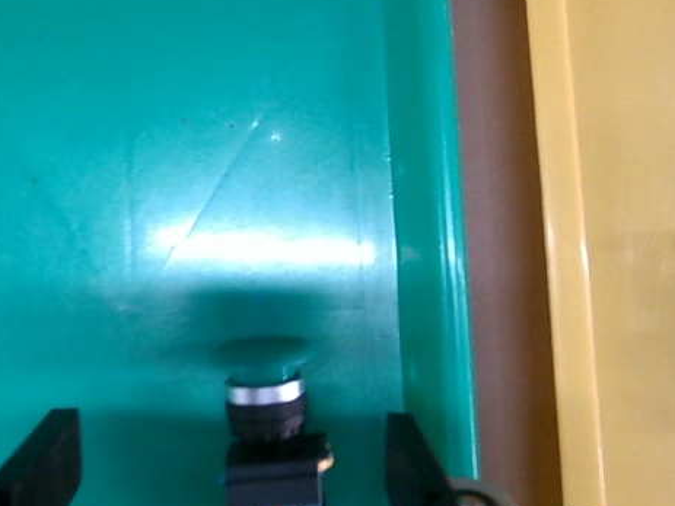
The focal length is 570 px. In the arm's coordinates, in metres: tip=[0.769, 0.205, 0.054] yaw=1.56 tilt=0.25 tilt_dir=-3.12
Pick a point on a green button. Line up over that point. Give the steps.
Green button: at (273, 458)
Where the gripper would land: (244, 410)
Error right in the picture ≈ 0.010 m
Error up in the picture ≈ -0.016 m
Picture right, in the arm's axes = (cos(yaw), sin(yaw)) = (cos(1.56), sin(1.56)) = (0.011, 1.000)
Picture up, in the arm's axes = (-sin(yaw), cos(yaw)) = (-1.000, 0.011)
Move = error right * picture right + error up * picture up = 0.010 * (0.011, 1.000) + (-0.016) * (-1.000, 0.011) = (0.016, 0.010) m
Goal = tip + move = (0.769, 0.205) + (0.016, 0.010) = (0.785, 0.215) m
Length of the move = sqrt(0.016^2 + 0.010^2) = 0.019 m
Already lined up (within 0.02 m)? 0.019 < 0.02, so yes
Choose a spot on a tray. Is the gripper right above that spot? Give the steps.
Tray: at (96, 164)
Where the gripper would land: (244, 410)
Error right in the picture ≈ -0.060 m
Error up in the picture ≈ 0.094 m
Picture right, in the arm's axes = (cos(yaw), sin(yaw)) = (cos(1.56), sin(1.56)) = (0.011, 1.000)
Picture up, in the arm's axes = (-sin(yaw), cos(yaw)) = (-1.000, 0.011)
Move = error right * picture right + error up * picture up = -0.060 * (0.011, 1.000) + 0.094 * (-1.000, 0.011) = (-0.095, -0.059) m
Goal = tip + move = (0.769, 0.205) + (-0.095, -0.059) = (0.674, 0.146) m
Length of the move = sqrt((-0.095)^2 + (-0.059)^2) = 0.112 m
Lined up (within 0.02 m)? 0.112 >= 0.02, so no
